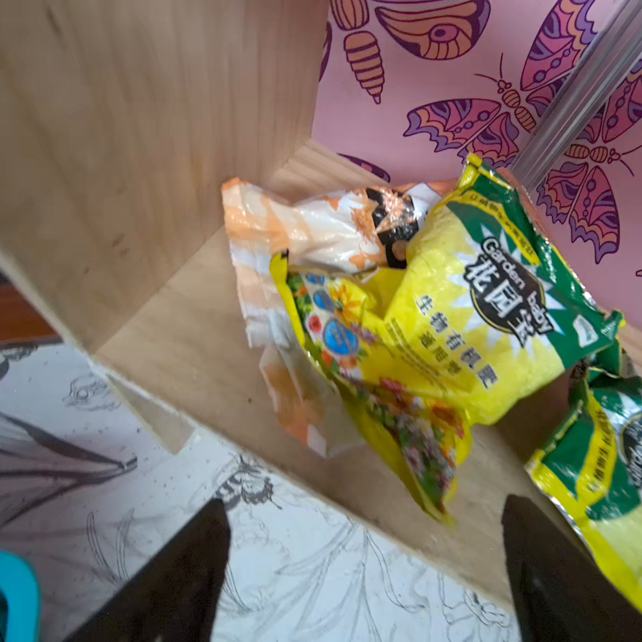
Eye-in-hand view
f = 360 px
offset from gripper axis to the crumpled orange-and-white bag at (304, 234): Left 3.4cm and up 4.2cm
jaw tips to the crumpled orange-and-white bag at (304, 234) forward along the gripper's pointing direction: 11.3cm
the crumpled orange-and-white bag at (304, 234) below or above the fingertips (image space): Above
